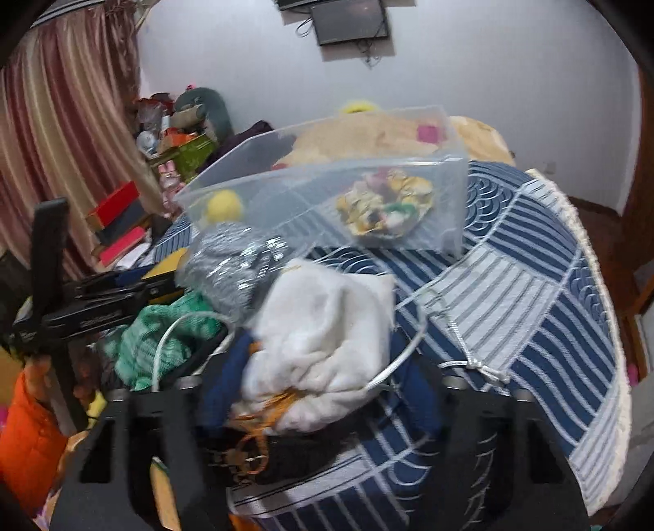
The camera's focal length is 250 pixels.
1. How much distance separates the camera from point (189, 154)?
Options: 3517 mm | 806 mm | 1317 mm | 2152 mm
1317 mm
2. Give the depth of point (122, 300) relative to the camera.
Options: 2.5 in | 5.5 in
5.5 in
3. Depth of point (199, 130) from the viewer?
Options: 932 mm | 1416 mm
1416 mm
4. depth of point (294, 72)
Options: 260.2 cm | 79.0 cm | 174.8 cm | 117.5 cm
117.5 cm
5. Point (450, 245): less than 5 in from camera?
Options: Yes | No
No
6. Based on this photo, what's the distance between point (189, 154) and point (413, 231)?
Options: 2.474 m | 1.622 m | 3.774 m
1.622 m
